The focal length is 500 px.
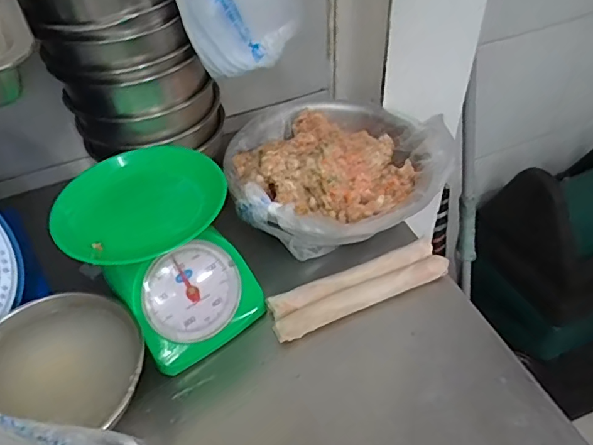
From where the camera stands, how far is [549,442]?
0.460 metres

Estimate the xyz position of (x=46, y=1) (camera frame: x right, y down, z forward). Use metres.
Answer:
(-0.243, -0.214, 0.488)

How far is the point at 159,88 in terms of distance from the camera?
570 mm

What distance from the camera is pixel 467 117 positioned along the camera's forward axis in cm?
86.3

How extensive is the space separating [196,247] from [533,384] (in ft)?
1.227

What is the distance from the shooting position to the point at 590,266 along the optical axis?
1.064 meters

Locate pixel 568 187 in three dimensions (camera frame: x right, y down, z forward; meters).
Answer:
(0.695, -0.089, 1.255)

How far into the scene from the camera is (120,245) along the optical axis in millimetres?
477

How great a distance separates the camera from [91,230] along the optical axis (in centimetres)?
47.8

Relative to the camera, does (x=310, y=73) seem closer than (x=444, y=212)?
Yes

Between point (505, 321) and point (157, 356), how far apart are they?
40.54 inches

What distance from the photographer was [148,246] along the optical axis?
18.89 inches

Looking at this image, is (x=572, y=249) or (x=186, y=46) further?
(x=572, y=249)

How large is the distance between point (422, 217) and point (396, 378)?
0.523m

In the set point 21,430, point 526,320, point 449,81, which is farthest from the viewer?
point 526,320

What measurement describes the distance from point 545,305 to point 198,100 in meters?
0.981

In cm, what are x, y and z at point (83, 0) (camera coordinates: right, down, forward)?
(-20.7, -21.6, 48.8)

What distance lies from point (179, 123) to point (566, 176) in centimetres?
103.3

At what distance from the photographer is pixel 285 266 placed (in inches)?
25.36

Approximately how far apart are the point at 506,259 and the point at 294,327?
2.613 ft

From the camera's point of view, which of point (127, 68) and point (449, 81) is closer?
point (127, 68)

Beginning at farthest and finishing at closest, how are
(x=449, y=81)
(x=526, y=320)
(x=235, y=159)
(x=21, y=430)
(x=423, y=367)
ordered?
(x=526, y=320) > (x=449, y=81) > (x=235, y=159) > (x=423, y=367) > (x=21, y=430)

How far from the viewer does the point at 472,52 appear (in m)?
0.737
